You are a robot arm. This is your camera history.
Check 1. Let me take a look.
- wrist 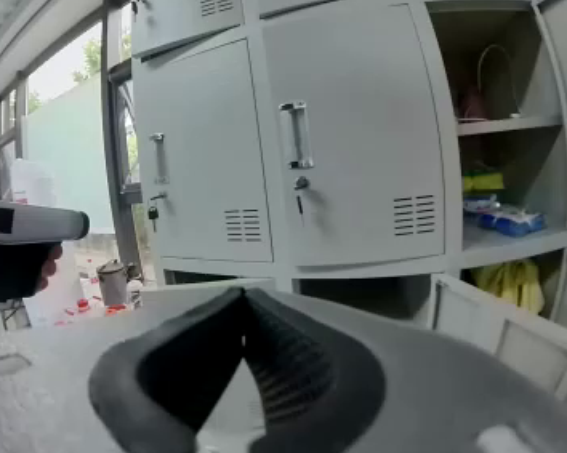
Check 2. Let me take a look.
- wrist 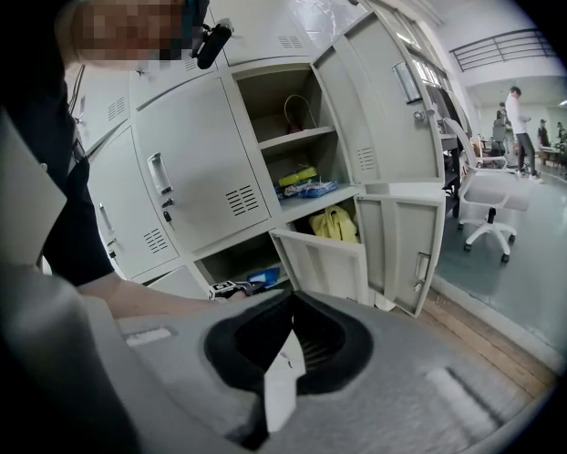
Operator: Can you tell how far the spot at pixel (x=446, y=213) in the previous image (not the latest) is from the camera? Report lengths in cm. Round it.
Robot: 37 centimeters
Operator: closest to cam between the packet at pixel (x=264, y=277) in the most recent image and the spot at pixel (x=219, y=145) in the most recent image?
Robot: The spot at pixel (x=219, y=145) in the most recent image
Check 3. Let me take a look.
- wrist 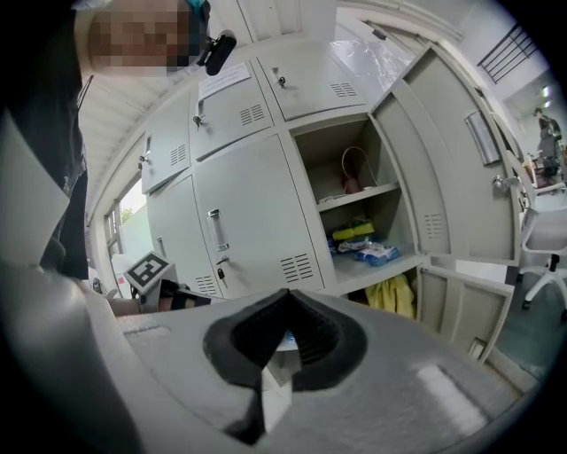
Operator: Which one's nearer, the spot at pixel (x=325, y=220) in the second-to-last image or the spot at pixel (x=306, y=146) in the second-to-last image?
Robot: The spot at pixel (x=325, y=220) in the second-to-last image
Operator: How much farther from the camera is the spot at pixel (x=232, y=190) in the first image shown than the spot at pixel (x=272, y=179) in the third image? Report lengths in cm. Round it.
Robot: 11 centimeters
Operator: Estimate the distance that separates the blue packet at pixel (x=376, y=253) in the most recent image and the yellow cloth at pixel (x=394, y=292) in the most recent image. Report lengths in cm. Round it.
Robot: 20 centimeters
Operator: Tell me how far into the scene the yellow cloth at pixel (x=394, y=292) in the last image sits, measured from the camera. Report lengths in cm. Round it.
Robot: 37 centimeters
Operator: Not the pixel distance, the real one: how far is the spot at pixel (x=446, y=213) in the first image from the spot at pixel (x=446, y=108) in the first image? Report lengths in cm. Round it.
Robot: 17 centimeters
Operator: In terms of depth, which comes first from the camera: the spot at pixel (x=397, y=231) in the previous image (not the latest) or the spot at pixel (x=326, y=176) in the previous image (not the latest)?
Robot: The spot at pixel (x=397, y=231) in the previous image (not the latest)
